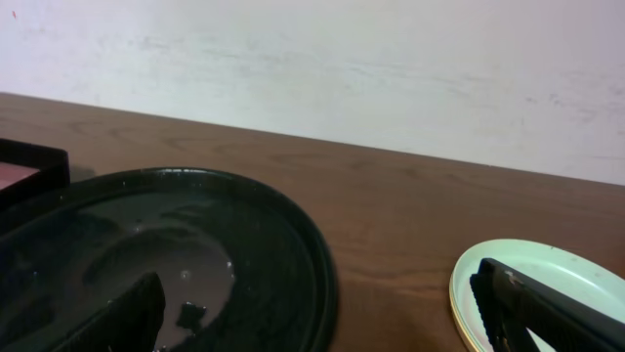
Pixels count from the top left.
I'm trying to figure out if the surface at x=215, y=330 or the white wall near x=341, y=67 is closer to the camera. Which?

The surface at x=215, y=330

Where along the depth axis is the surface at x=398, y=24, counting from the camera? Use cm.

50.8 cm

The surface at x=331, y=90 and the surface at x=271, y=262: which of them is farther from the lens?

The surface at x=331, y=90

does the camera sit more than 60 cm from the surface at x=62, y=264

No

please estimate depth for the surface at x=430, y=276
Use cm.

32.8 cm

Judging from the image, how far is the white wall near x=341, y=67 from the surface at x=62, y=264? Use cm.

47.2 cm

